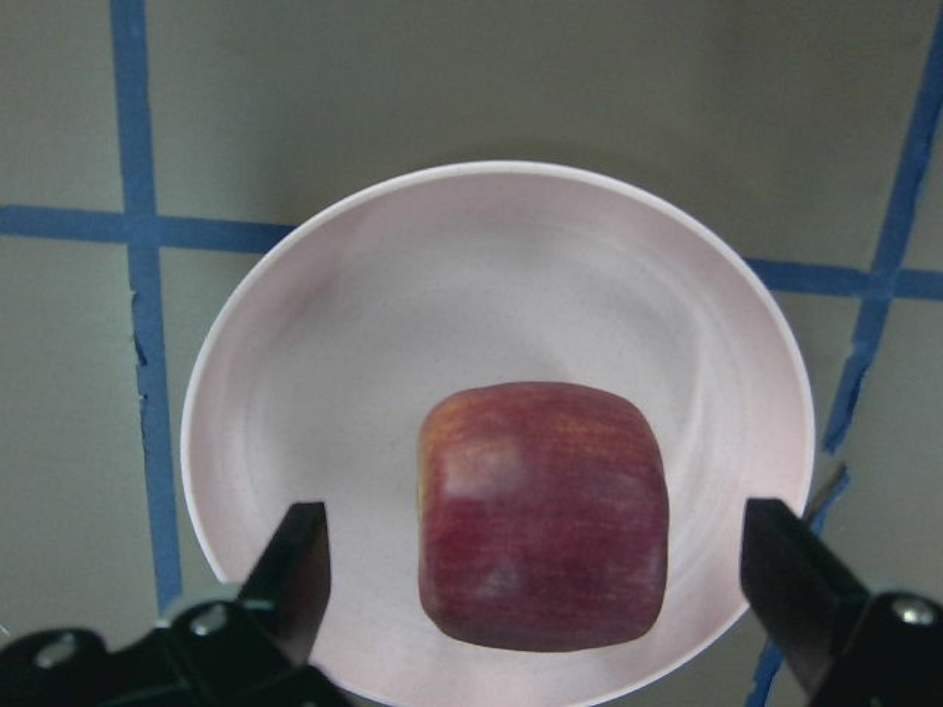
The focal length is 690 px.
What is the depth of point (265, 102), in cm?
20.2
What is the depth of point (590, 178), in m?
0.183
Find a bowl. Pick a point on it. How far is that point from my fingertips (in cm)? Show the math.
Where the fingertips would meet: pixel (533, 518), depth: about 15.9 cm
Bowl: pixel (450, 279), depth: about 21.4 cm
Forward = object depth - fingertip depth = 21.4 - 15.9 = 5.5 cm
Right of the fingertips: about -2.2 cm
Down from the fingertips: about -6.1 cm
Total distance = sqrt(forward^2 + right^2 + down^2) = sqrt(5.5^2 + (-2.2)^2 + (-6.1)^2) = 8.5 cm
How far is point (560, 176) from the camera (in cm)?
18.3
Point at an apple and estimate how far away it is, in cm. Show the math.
Location: (545, 494)
Edges: (543, 382), (543, 651)
Apparent size = 651 - 382 = 269 px
Actual size: about 6.9 cm
Distance = focal length * actual size / apparent size = 690 * 6.9 / 269 = 17.7 cm
